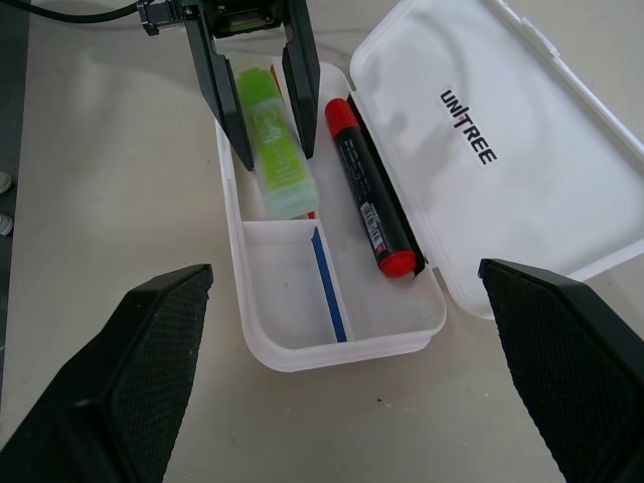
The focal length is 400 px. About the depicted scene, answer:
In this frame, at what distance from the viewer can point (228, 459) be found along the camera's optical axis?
14.6 centimetres

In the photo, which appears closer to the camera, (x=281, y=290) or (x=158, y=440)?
(x=158, y=440)

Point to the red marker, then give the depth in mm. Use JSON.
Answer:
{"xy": [369, 201], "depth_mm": 207}

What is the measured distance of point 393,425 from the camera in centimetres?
16.1

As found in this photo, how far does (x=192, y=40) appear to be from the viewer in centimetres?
17.4

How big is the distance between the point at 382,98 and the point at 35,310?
214 mm

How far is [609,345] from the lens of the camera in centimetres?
6.0

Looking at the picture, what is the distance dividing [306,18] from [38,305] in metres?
0.176

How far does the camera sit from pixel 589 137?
0.164 m

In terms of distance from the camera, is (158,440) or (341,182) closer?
(158,440)

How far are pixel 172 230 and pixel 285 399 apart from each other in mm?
101

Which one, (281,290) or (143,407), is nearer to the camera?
(143,407)

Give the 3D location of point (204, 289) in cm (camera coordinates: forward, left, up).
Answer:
(9.8, 2.8, -1.2)

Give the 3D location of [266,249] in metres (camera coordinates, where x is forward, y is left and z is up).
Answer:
(0.206, 0.026, -0.004)

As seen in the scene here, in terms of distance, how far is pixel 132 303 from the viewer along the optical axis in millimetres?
73

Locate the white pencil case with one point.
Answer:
(303, 347)

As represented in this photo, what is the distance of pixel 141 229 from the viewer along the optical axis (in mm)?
200

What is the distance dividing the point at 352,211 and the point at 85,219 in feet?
0.463

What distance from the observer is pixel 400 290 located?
0.203 metres
